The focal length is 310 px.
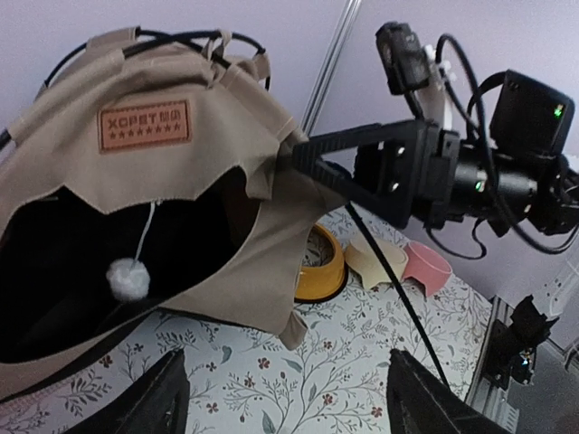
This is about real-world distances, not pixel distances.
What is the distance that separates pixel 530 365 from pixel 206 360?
665 millimetres

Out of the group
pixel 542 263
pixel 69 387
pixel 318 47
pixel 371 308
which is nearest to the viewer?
pixel 69 387

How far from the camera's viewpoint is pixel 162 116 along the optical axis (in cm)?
18.3

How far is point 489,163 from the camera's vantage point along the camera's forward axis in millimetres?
187

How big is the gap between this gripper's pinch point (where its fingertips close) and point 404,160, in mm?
128

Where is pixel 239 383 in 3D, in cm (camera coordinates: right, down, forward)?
(-5.7, 20.6, 33.1)

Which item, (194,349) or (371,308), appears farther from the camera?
(371,308)

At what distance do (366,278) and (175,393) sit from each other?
1.618ft

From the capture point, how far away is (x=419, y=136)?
15.9 cm

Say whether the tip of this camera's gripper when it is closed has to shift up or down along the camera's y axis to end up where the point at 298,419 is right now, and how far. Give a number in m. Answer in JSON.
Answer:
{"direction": "down", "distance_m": 0.194}

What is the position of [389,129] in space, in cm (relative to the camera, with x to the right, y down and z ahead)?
(5.7, -4.7, 16.2)

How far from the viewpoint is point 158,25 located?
0.444 m

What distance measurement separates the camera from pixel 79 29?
1.139ft

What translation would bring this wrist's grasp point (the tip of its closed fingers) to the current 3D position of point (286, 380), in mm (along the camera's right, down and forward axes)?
(-1, 161, 260)

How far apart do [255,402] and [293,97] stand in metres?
0.747

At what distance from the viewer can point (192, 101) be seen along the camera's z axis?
19.2 cm

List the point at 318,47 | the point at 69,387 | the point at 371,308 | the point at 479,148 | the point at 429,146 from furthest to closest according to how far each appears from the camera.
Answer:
the point at 318,47 → the point at 371,308 → the point at 69,387 → the point at 479,148 → the point at 429,146

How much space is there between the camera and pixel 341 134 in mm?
170

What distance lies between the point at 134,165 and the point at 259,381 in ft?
0.973

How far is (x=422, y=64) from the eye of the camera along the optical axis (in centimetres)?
18.4

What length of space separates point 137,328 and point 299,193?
11.10 inches

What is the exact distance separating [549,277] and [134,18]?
105.9cm

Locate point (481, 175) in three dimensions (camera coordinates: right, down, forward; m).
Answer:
(0.139, -0.027, 0.189)

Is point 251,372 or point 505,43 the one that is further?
point 505,43

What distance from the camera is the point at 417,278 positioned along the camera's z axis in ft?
1.898

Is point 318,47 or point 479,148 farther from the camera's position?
point 318,47

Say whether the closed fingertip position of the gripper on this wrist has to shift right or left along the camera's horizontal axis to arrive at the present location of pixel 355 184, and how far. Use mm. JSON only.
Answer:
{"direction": "right", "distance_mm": 39}
